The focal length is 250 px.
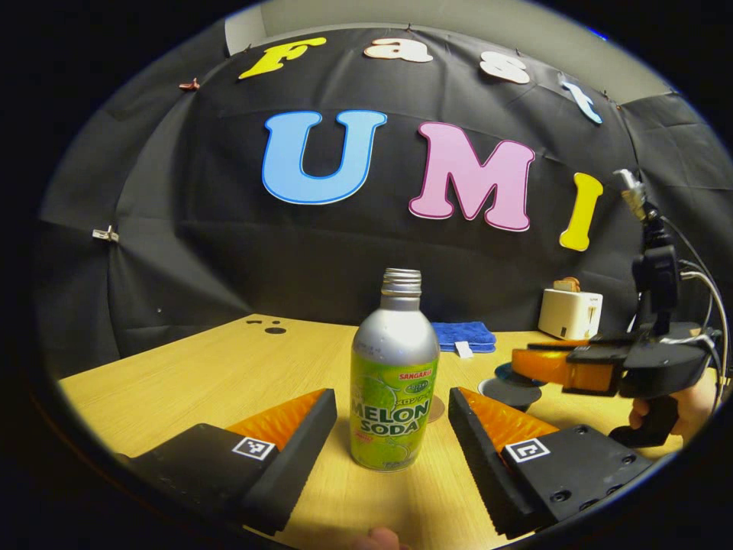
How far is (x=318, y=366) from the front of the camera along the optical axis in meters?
0.412

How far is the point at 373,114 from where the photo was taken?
1.753 ft

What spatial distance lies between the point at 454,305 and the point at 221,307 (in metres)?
0.660

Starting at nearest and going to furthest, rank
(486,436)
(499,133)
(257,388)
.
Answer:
1. (486,436)
2. (257,388)
3. (499,133)

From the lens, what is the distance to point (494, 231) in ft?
1.886

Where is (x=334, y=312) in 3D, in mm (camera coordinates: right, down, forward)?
(-85, 110, 634)

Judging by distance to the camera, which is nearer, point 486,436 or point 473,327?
point 486,436

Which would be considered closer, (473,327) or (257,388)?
(257,388)

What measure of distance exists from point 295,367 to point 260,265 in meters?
0.341

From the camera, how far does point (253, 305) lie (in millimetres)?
634

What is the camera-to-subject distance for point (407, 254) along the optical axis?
1.959 ft

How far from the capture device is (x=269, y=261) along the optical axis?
610mm

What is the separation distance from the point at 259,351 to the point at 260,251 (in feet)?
0.975

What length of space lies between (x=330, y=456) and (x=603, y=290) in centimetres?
95.2

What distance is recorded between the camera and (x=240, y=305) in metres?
0.637

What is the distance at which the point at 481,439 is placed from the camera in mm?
80

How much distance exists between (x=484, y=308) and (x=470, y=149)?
1.675 feet

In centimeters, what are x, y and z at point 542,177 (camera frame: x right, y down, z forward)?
(52.1, -34.5, 54.2)

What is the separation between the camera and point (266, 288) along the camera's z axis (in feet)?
2.047

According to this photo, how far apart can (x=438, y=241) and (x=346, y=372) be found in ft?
1.347

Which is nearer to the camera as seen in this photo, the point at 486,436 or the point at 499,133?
the point at 486,436

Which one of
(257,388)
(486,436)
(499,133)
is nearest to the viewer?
(486,436)

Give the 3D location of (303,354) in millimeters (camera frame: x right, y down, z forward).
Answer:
(-130, 180, 457)
